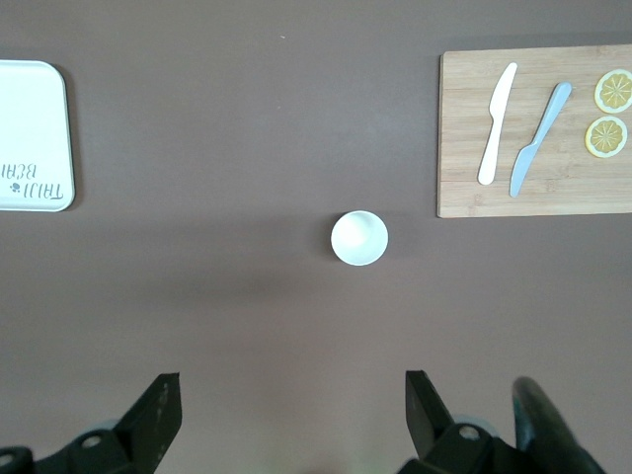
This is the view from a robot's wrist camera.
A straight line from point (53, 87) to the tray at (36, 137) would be 8.1 centimeters long.
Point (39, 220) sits 60.4 centimeters from the camera.
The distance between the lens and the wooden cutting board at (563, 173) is 56.7 centimeters.
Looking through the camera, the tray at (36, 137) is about 57.7 centimeters away.
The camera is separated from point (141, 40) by 55.6 centimeters.
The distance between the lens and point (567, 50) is 54.0 centimeters.
